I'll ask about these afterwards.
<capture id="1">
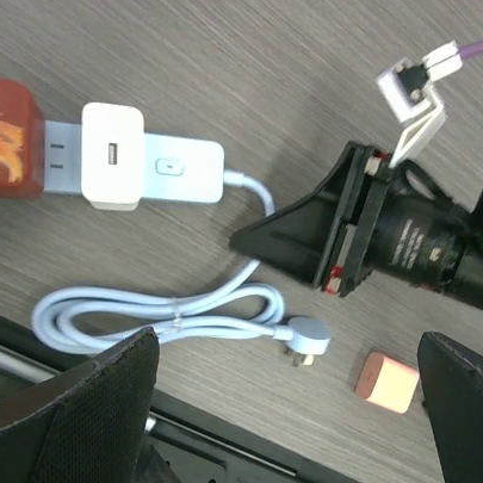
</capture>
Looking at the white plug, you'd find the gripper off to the right in this shot.
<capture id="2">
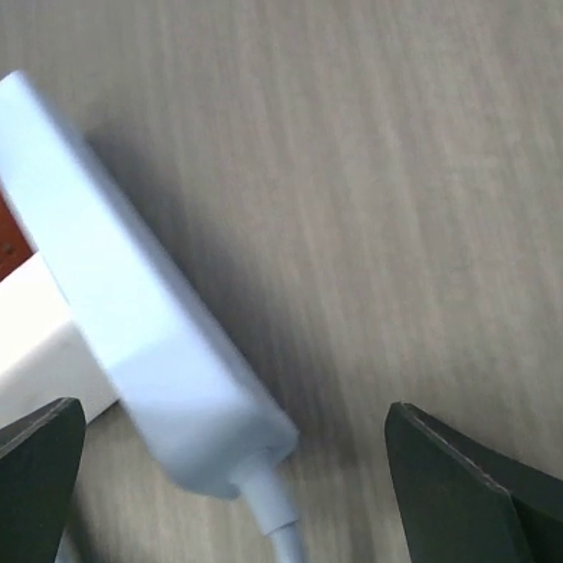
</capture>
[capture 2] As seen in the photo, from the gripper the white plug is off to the left.
